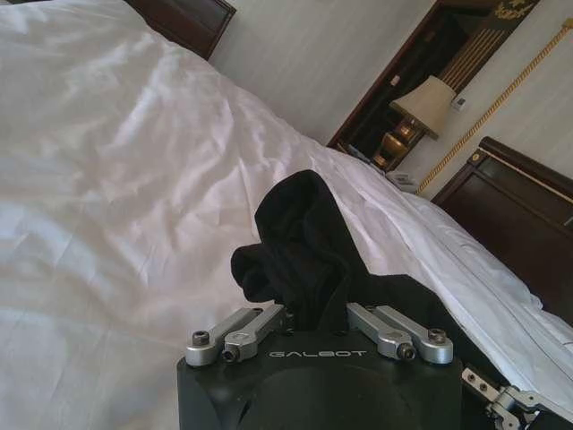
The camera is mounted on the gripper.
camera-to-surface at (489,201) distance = 207.3 cm
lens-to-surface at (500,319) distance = 85.4 cm
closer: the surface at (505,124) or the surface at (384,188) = the surface at (384,188)
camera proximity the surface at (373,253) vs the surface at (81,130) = the surface at (81,130)
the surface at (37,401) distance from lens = 19.9 cm
